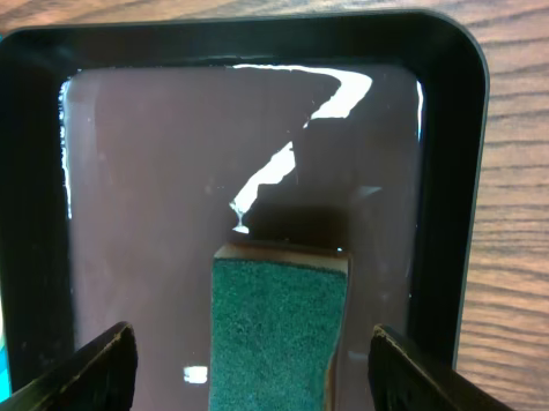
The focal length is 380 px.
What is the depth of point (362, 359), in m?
0.18
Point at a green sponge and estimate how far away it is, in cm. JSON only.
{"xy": [279, 288], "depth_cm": 15.1}
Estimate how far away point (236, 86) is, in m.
0.17
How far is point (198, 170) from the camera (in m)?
0.18
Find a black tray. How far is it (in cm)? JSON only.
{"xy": [414, 39], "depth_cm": 13.1}
